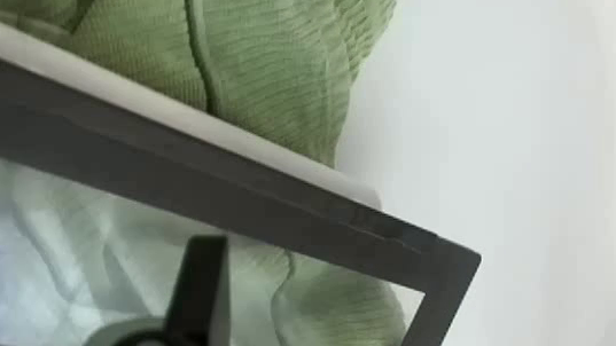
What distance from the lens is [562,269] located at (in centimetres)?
54.5

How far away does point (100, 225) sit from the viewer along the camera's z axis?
270mm

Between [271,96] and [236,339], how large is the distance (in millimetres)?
98

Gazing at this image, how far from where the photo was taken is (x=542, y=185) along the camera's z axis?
520 mm

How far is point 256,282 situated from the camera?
327 millimetres

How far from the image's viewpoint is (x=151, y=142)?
263 millimetres

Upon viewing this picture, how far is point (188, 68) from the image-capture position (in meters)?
0.308

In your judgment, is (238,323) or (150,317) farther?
(238,323)

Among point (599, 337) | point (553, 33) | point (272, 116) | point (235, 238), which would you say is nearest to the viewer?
point (235, 238)

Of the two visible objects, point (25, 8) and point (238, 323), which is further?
point (238, 323)

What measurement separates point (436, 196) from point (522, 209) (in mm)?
79

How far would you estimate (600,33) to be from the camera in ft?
1.788

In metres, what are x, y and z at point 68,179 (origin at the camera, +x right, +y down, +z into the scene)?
(-0.072, 0.002, 0.252)

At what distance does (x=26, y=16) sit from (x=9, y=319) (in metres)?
0.099

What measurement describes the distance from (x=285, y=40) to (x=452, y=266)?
0.126 metres

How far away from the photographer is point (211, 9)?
31.1cm

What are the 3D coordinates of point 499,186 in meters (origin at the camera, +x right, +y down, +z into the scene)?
(0.112, 0.008, 0.493)

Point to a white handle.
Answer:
[168,107]
